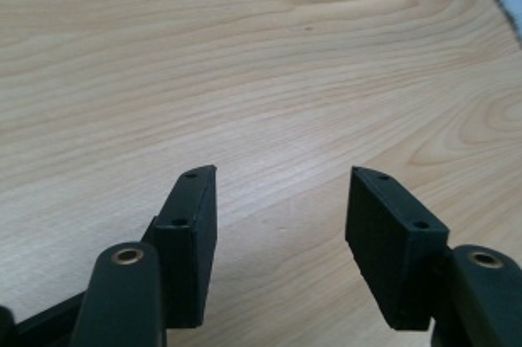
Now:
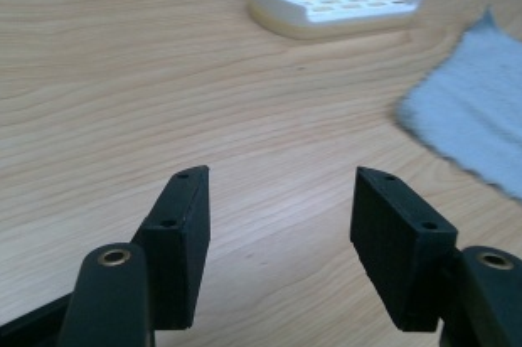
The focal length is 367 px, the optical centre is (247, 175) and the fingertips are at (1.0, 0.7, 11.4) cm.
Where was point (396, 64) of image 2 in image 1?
[404, 28]
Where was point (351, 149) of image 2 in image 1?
[362, 113]
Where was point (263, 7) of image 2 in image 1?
out of view
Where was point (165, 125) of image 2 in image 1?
[171, 83]
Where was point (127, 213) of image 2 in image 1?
[136, 174]
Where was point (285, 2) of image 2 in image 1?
out of view
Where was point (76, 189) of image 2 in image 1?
[80, 148]
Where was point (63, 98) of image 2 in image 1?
[58, 50]
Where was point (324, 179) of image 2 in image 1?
[336, 143]
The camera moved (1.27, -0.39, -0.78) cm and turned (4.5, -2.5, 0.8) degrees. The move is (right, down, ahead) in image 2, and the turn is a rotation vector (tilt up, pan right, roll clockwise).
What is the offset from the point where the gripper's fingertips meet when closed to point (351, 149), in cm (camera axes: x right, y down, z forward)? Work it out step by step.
In image 1: (362, 113)
Lens distortion: small
Corrected for the turn = (362, 113) rotated by (-4.5, 2.5, -0.8) degrees = (378, 140)
Disparity in x = 378 - 351 = 27 px
Pixels from centre = 378 - 247 = 131 px
Depth = (focal length * move right - pixels from centre * move ahead) / disparity = (367 * 1.27 - 131 * (-0.78)) / 27 = (466.09 - (-102.18)) / 27 = 568.27 / 27 = 21.0 cm
Right of the camera = (x - centre x) * depth / focal length = (351 - 247) * 21.0 / 367 = 6.0 cm
Down from the camera = (y - centre y) * depth / focal length = (149 - 175) * 21.0 / 367 = -1.5 cm
Offset = (right, down, depth) - fingertips = (6.0, -1.5, 21.0) - (1.0, 0.7, 11.4) = (5.0, -2.2, 9.6) cm
Between the fingers? no
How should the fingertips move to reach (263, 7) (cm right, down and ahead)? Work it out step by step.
In image 1: out of view, so can't triangulate
Estimated depth ~ 26.0 cm
Right of the camera = (x - centre x) * depth / focal length = (263 - 247) * 26.0 / 367 = 1.1 cm
Down from the camera = (y - centre y) * depth / focal length = (7 - 175) * 26.0 / 367 = -11.9 cm
Offset = (right, down, depth) - fingertips = (1.1, -11.9, 26.0) - (1.0, 0.7, 11.4) = (0.1, -12.6, 14.6) cm
Between the fingers? no
